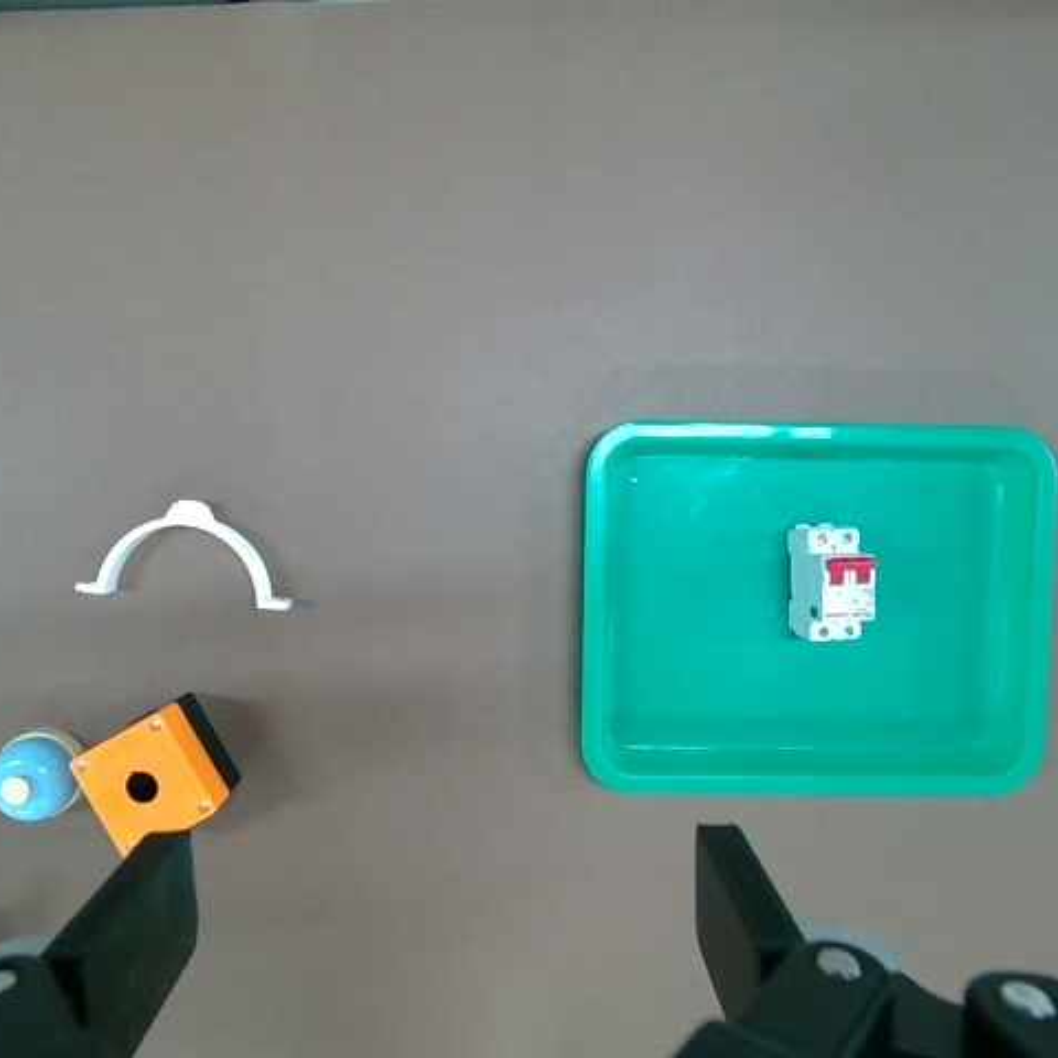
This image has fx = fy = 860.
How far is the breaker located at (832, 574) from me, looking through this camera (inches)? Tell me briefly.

That's 21.9 in.

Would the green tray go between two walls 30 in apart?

Yes.

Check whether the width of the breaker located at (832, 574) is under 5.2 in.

Yes.

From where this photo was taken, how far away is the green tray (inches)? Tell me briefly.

That's 24.9 in.

